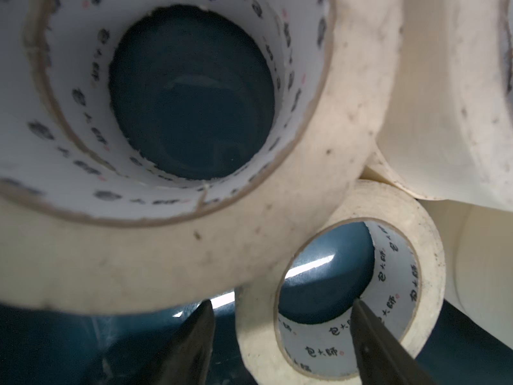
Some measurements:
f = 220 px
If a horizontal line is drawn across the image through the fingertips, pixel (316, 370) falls below it.
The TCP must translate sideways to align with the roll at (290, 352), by 0.2 inches to the right.
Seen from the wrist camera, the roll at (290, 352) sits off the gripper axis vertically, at 1.1 inches down.
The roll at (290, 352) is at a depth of 4.2 inches.
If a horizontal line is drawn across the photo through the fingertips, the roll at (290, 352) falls below it.
